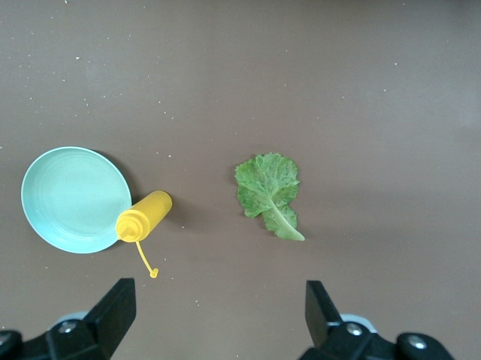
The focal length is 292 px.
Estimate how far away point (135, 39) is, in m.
0.49
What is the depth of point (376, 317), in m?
0.58
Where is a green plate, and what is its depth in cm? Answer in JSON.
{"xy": [76, 199], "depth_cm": 53.8}
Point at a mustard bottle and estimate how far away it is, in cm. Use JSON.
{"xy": [143, 217], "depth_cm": 40.1}
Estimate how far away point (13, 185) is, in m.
0.54
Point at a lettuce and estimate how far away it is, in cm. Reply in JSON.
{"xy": [269, 191], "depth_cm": 51.6}
